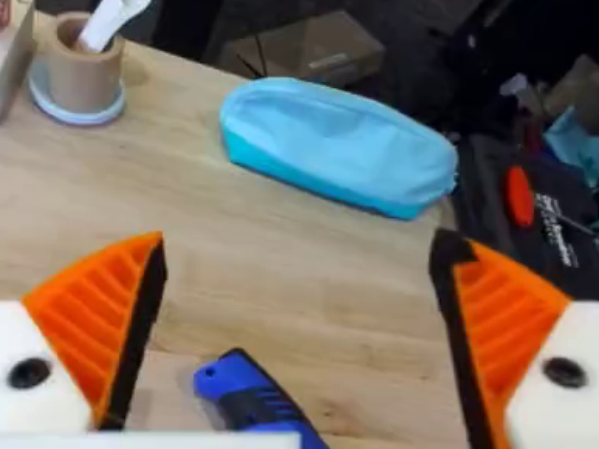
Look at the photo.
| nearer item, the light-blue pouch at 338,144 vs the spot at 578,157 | The light-blue pouch at 338,144. |
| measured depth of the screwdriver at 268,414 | 14.7 in. |
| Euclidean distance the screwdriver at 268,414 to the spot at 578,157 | 77.9 in. |
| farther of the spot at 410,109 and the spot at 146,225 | The spot at 410,109. |
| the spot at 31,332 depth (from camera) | 5.1 in. |
